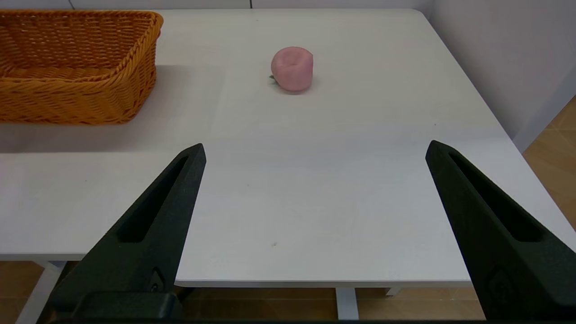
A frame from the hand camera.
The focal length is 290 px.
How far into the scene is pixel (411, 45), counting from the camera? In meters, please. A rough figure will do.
0.53
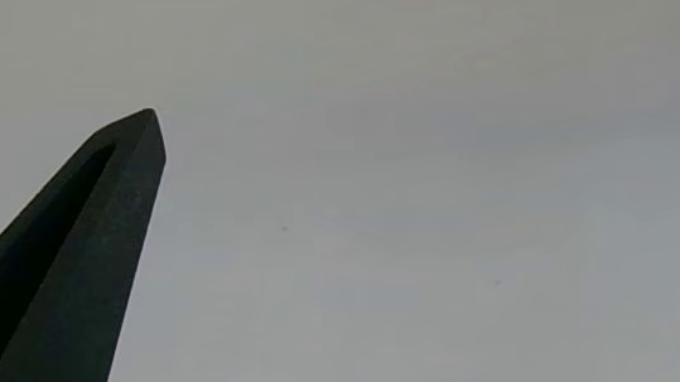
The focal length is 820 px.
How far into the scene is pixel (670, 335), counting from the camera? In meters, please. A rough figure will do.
0.28
